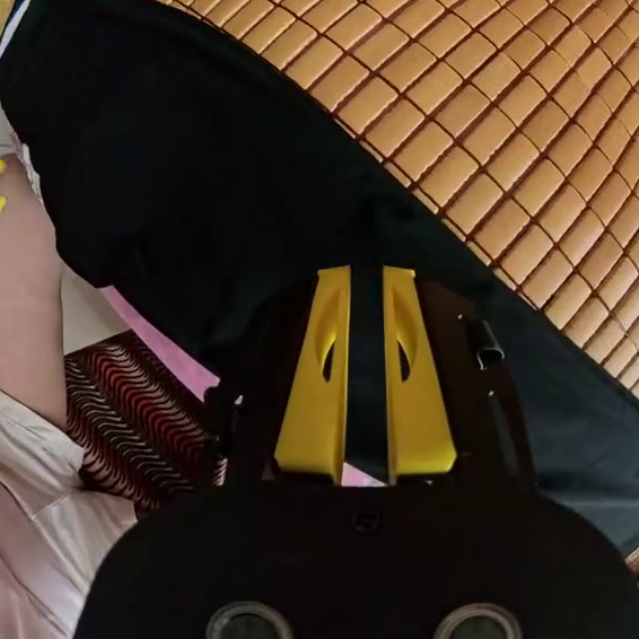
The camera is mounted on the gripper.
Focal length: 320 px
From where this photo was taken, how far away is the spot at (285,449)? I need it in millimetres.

~67 mm

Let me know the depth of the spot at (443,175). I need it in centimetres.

~18.0 cm

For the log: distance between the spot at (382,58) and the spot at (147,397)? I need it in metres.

~0.578 m

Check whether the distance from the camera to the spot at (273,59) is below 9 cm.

no

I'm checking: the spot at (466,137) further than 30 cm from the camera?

no

